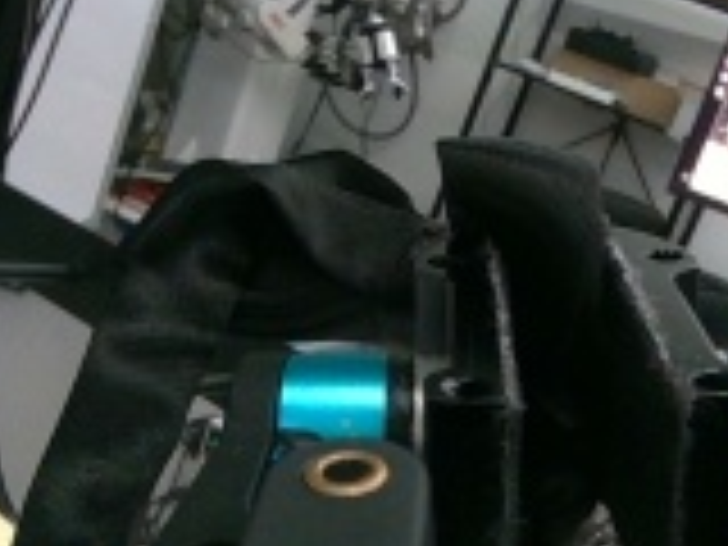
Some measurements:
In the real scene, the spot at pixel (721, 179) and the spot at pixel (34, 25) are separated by 1.01 m, point to point.
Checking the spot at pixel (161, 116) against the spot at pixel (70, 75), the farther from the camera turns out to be the spot at pixel (161, 116).
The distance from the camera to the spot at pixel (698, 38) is 2.94 m.
